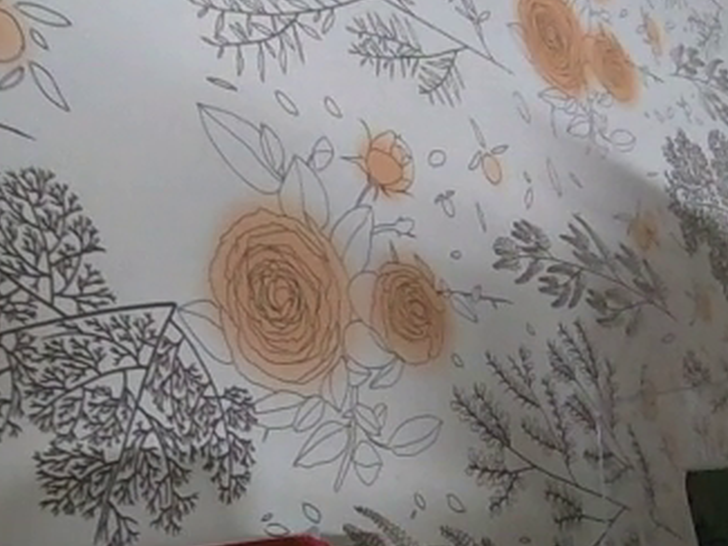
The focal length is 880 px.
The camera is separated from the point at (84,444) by 147 millimetres.
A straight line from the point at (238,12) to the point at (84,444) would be 108 millimetres long.
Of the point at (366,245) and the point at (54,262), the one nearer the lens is the point at (54,262).
